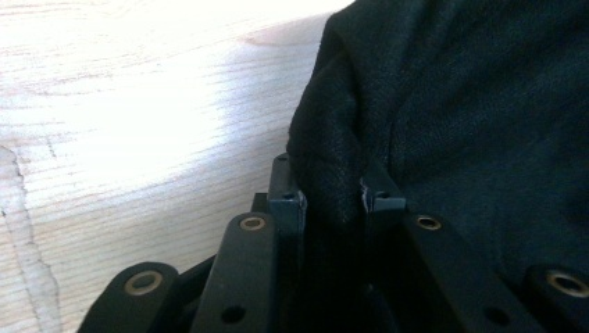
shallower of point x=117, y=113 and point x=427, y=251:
point x=427, y=251
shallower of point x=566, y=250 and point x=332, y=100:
point x=332, y=100
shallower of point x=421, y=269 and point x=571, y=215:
point x=421, y=269
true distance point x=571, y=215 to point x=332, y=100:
0.12 m
